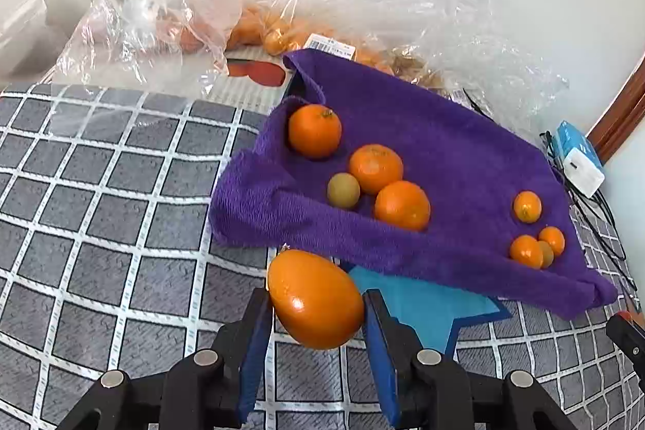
1. If they were matching objects, which would take up fewer pixels in this wrist-camera shot, the oval orange fruit at x=316, y=302 or the small yellow fruit at x=342, y=188?
the small yellow fruit
2. If this image loads line by line from the top down, which of the small yellow fruit at x=342, y=188 or the oval orange fruit at x=316, y=302 appears on screen first?
the small yellow fruit
3. Does reaching the small yellow fruit at x=342, y=188 with the camera take a longer move than reaching the oval orange fruit at x=316, y=302?
yes
